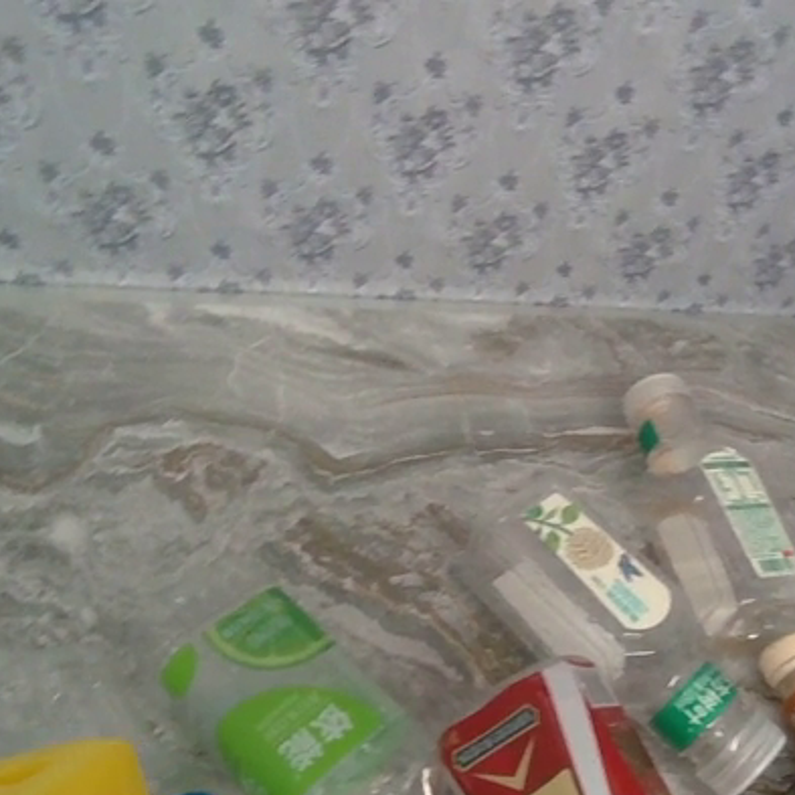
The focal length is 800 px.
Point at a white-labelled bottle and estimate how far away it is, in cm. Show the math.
Pixel: (715, 520)
Edges: (656, 540), (762, 481)
Size in pixels = √((762 − 656)² + (540 − 481)²) = 121 px
True size ≈ 6.6 cm
Depth = focal length × true size ÷ size in pixels = 800 × 6.6 ÷ 121 = 43.6 cm
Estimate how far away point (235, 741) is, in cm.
27.8
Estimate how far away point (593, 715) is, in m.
0.292
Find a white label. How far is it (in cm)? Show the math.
Pixel: (634, 595)
Edges: (540, 502), (661, 622)
Size in pixels = √((661 − 540)² + (622 − 502)²) = 170 px
True size ≈ 7.7 cm
Depth = focal length × true size ÷ size in pixels = 800 × 7.7 ÷ 170 = 36.2 cm
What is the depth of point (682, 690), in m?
0.341
